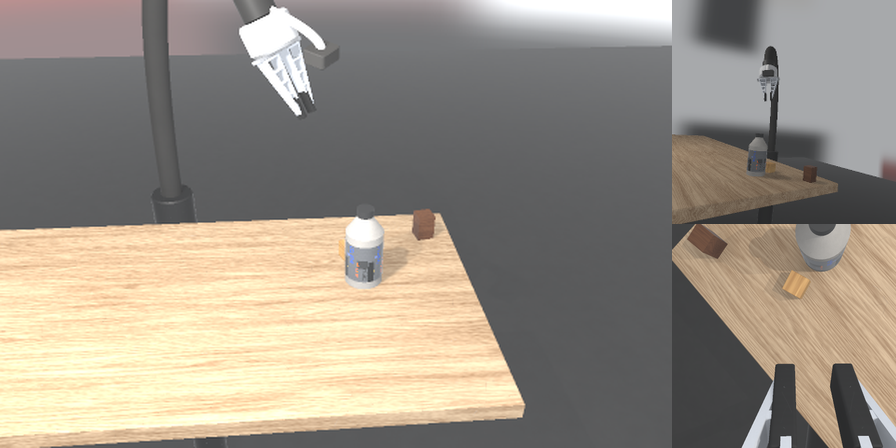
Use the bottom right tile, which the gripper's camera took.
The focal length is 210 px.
Operator: What's the range from the camera to the block at [707, 241]?
Robot: 0.34 m.
Operator: Could you estimate how far the cube at [796, 284] is from the camera?
Robot: 0.34 m.
Operator: I'm trying to figure out how much farther back point [741, 305] is than the bottle at [822, 244]. Any idea?
Robot: 0.15 m.
Operator: At what distance from the camera does point [737, 282] appear?
Robot: 0.39 m.
